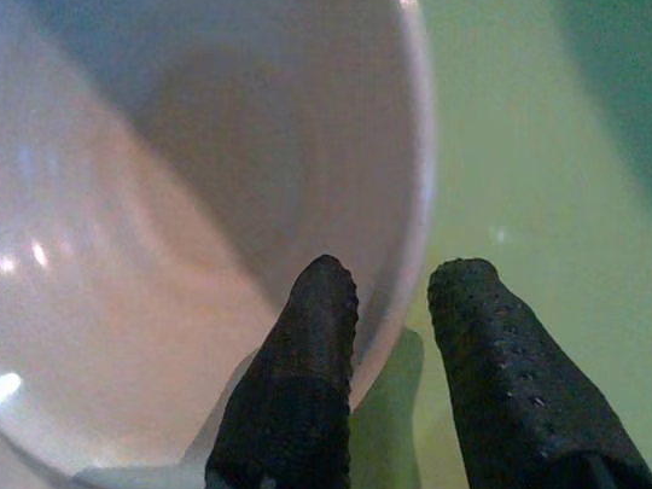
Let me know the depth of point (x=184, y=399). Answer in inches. 5.0 in
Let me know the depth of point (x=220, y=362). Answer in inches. 5.3 in
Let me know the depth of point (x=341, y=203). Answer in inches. 4.7 in
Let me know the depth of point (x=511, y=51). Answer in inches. 6.1 in
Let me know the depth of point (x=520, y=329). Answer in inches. 2.8 in
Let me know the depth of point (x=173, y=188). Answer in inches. 6.0 in
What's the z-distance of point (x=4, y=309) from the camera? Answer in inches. 5.2 in
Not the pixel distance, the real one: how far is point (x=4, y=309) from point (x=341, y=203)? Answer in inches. 3.7 in
